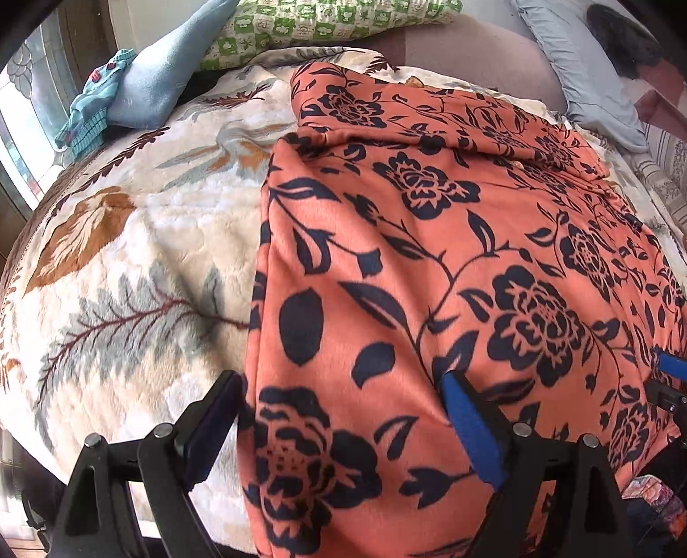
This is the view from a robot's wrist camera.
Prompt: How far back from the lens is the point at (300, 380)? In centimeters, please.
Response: approximately 10.0cm

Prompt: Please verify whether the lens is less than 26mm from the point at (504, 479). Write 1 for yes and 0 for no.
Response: 0

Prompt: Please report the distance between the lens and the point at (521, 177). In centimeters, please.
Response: approximately 21.8cm

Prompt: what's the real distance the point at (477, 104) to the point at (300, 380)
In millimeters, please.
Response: approximately 363mm

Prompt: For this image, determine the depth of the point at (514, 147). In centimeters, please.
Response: approximately 22.2cm

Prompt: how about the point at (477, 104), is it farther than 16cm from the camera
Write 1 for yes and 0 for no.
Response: 1

